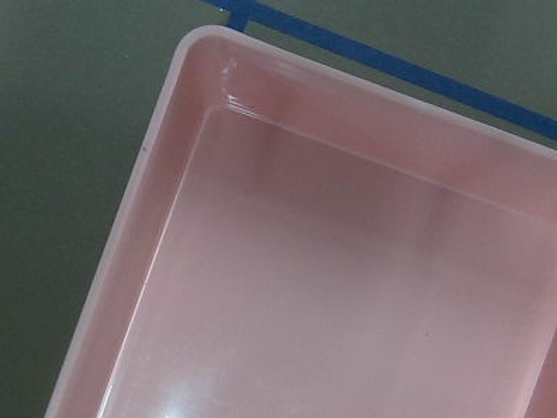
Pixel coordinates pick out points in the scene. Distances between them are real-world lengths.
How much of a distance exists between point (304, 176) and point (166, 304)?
0.330ft

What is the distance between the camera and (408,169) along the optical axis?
1.148 ft

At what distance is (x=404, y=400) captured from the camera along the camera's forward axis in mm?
352

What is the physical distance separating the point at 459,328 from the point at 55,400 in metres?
0.216

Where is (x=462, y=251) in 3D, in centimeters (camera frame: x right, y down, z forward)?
(9.9, 2.3, 35.6)

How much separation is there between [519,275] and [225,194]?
16.5 cm

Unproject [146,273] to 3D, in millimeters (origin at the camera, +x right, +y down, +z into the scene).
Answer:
(-70, 34, 341)

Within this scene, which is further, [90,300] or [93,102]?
[93,102]

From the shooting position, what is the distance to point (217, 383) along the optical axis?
0.344 meters

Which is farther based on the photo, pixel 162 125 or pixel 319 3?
pixel 319 3

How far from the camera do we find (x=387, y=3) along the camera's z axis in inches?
14.09

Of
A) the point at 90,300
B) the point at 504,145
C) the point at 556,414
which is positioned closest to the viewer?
the point at 90,300

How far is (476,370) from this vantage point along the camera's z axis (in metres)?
0.356

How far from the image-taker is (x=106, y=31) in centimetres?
34.5

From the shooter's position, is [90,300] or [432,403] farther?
[432,403]

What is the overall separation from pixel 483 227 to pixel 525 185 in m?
0.054

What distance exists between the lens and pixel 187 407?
13.48 inches

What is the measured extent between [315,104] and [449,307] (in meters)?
0.139

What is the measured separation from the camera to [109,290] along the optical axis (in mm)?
258

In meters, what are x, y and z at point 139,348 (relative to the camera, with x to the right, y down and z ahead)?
(-0.074, 0.074, 0.341)

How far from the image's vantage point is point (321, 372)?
34.9cm

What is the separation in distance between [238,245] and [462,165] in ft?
0.393

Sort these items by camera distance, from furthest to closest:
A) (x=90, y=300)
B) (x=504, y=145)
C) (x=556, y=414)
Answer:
(x=556, y=414)
(x=504, y=145)
(x=90, y=300)
